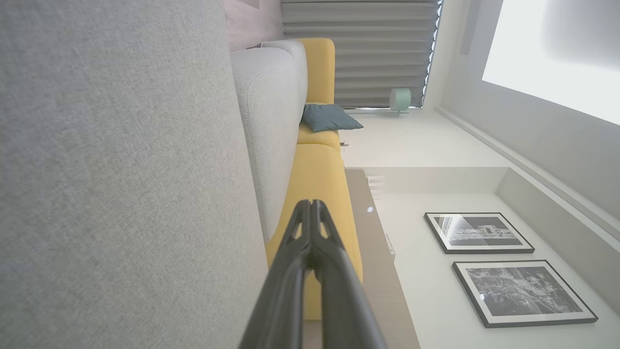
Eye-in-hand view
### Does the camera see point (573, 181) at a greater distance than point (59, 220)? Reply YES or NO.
YES

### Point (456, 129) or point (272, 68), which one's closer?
point (272, 68)

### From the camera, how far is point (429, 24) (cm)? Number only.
332

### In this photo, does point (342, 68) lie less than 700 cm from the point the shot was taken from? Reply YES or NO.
YES

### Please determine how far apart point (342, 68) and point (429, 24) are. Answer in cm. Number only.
128

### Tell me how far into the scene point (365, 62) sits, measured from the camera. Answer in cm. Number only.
356

